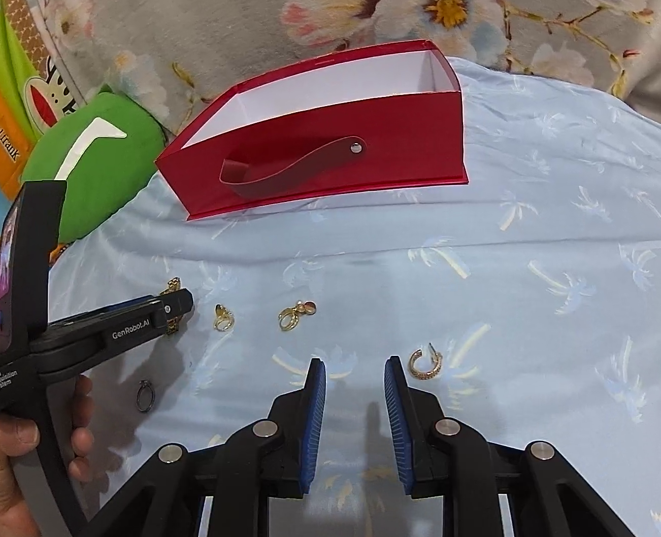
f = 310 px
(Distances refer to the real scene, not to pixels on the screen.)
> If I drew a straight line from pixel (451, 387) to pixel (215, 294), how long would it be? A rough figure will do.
7 inches
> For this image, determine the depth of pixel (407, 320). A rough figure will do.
7 inches
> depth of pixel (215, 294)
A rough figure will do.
10 inches
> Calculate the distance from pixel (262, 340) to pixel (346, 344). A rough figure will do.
2 inches
